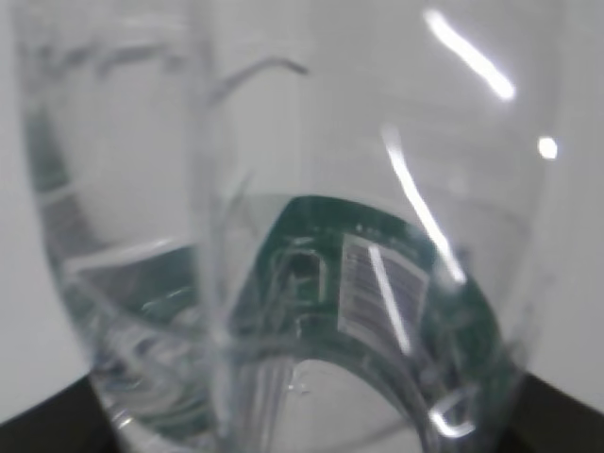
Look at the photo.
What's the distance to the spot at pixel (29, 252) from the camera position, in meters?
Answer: about 0.332m
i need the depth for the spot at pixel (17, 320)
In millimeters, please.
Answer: about 322mm
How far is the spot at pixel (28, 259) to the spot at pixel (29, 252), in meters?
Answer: about 0.005m
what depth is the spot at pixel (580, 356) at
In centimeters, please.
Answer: about 30.9cm
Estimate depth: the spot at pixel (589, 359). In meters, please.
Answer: about 0.308m
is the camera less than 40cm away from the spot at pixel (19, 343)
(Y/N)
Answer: Y
